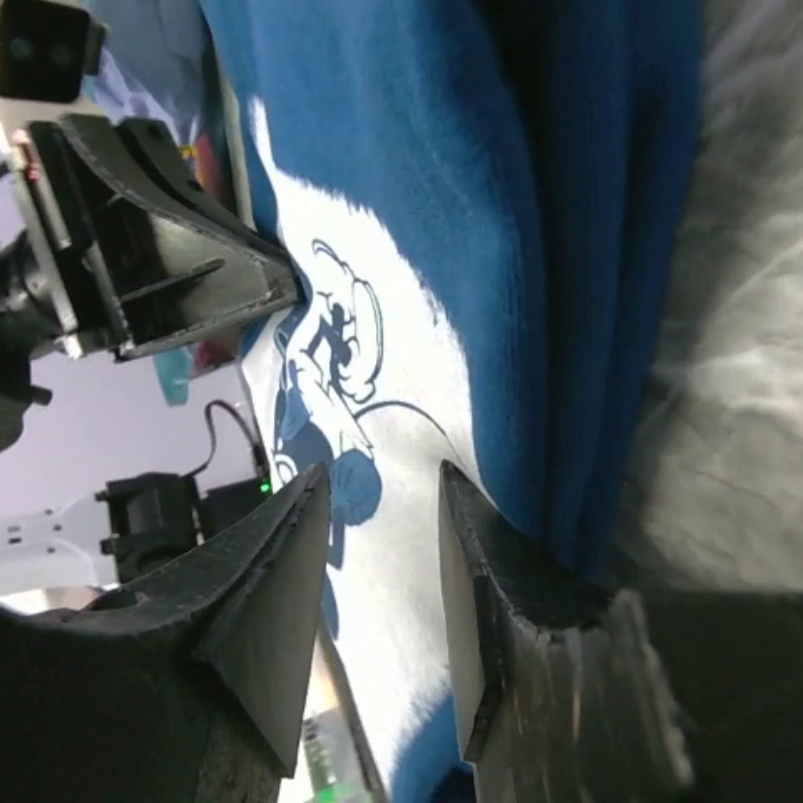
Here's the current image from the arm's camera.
The TCP must translate sideways to align with the cloth at (469, 168), by 0.5 inches right.
